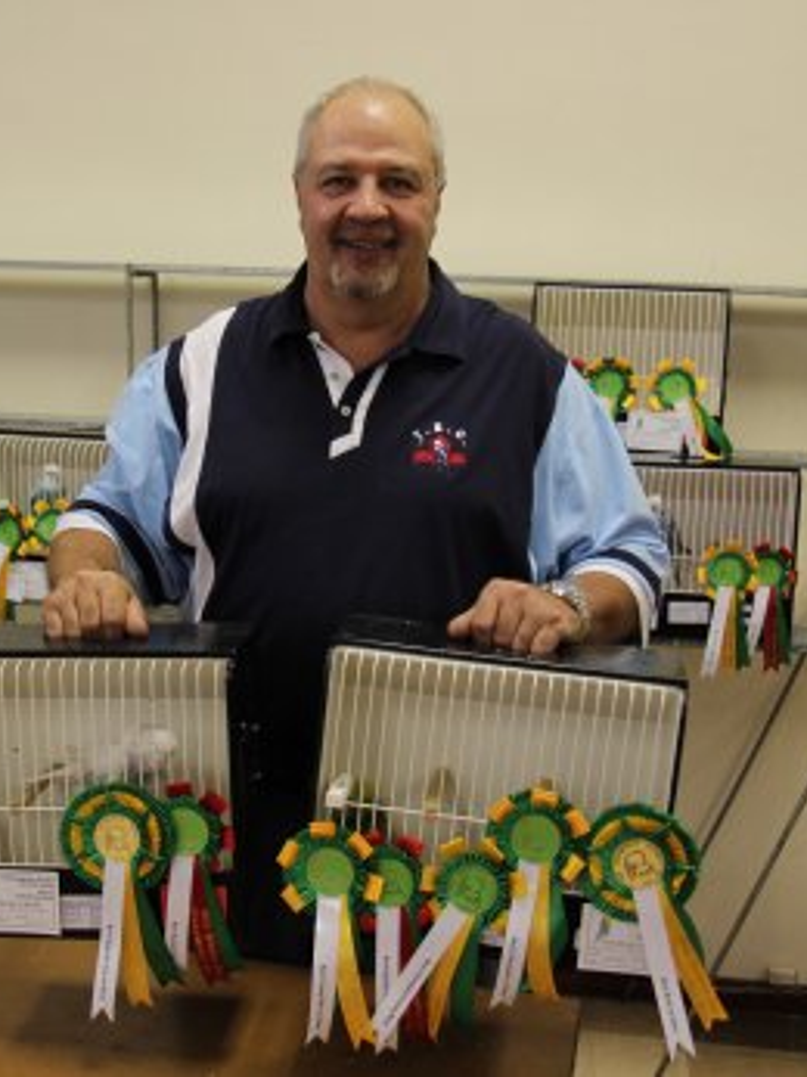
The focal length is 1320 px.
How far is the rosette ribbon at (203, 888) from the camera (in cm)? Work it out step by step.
Endpoints: (191, 784), (203, 982)
Physical size ≈ 15.9 cm
Apparent size = √((203 - 191)² + (982 - 784)²) = 198 px
Depth = focal length × physical size / apparent size = 1320 × 15.9 / 198 = 106.0 cm
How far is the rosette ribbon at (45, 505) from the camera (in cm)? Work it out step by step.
Endpoints: (59, 465), (22, 557)
Physical size ≈ 17.3 cm
Apparent size = √((59 - 22)² + (557 - 465)²) = 99 px
Depth = focal length × physical size / apparent size = 1320 × 17.3 / 99 = 230.7 cm
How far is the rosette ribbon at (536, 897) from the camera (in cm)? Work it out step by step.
Endpoints: (536, 784), (542, 998)
Physical size ≈ 15.9 cm
Apparent size = √((542 - 536)² + (998 - 784)²) = 214 px
Depth = focal length × physical size / apparent size = 1320 × 15.9 / 214 = 98.1 cm
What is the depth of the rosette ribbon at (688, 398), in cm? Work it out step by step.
Endpoints: (654, 370), (732, 450)
Physical size ≈ 18.8 cm
Apparent size = √((732 - 654)² + (450 - 370)²) = 112 px
Depth = focal length × physical size / apparent size = 1320 × 18.8 / 112 = 221.6 cm
